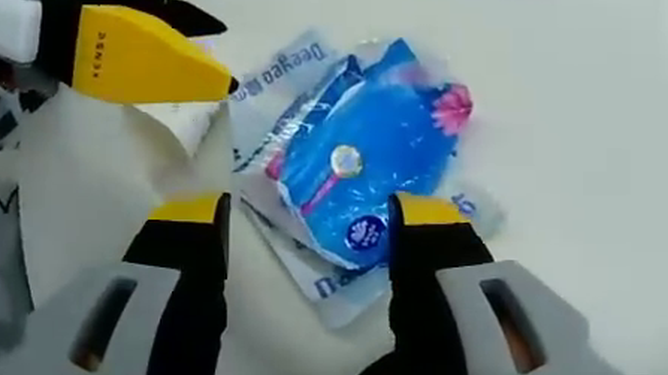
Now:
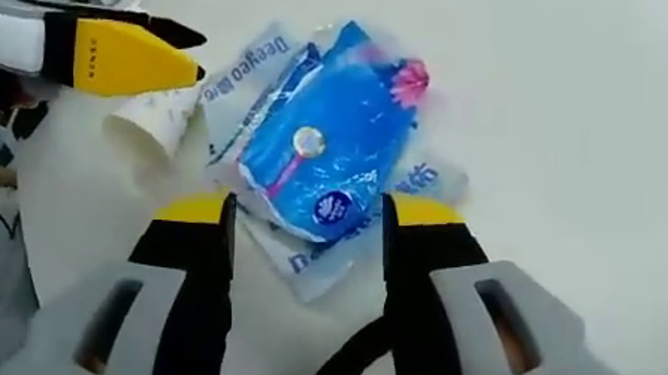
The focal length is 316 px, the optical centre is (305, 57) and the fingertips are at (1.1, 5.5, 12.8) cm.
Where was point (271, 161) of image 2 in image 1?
[308, 180]
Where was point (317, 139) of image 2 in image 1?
[355, 159]
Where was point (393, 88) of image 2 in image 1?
[435, 113]
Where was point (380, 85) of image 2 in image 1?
[421, 108]
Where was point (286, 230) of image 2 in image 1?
[316, 253]
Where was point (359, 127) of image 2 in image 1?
[398, 150]
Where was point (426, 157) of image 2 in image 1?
[465, 188]
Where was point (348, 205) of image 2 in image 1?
[382, 231]
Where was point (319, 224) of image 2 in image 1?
[351, 250]
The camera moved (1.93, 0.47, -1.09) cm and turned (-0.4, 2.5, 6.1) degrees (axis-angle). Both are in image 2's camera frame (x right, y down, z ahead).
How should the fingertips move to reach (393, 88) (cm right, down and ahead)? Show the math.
In image 1: (435, 113)
Lens distortion: too large to triangulate
Estimated depth: about 20.0 cm
Right of the camera: about 5.7 cm
Down from the camera: about 2.1 cm
Offset = (right, down, depth) - fingertips = (5.7, 2.1, 20.0) - (1.1, 5.5, 12.8) = (4.6, -3.4, 7.2) cm
Between the fingers? no
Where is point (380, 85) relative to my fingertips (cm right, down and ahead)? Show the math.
In image 1: (421, 108)
Lens distortion: too large to triangulate
Estimated depth: about 20.4 cm
Right of the camera = (x - centre x) * depth / focal length = (380 - 305) * 20.4 / 316 = 4.8 cm
Down from the camera = (y - centre y) * depth / focal length = (85 - 57) * 20.4 / 316 = 1.8 cm
Offset = (right, down, depth) - fingertips = (4.8, 1.8, 20.4) - (1.1, 5.5, 12.8) = (3.7, -3.7, 7.6) cm
Between the fingers? no
